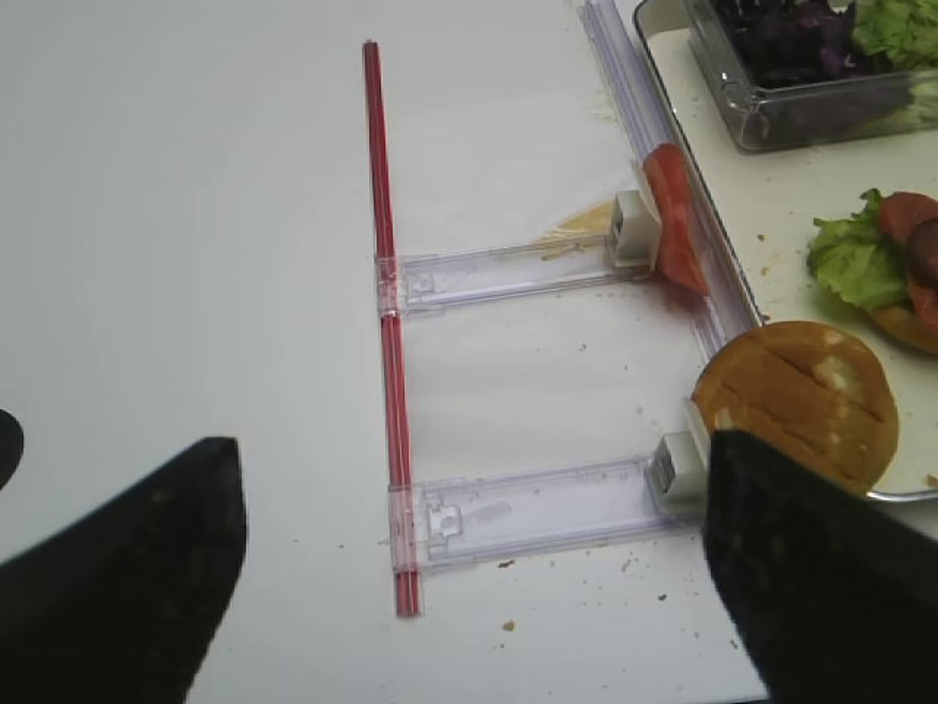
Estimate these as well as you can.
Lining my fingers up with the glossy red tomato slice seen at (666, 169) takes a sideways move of 93 millimeters right.
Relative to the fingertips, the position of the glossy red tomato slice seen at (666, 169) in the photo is higher.
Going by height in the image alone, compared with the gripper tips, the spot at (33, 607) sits lower.
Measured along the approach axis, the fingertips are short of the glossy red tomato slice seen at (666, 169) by 237 millimeters.
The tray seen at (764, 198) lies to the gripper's right.
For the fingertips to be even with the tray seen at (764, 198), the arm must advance 267 millimeters.
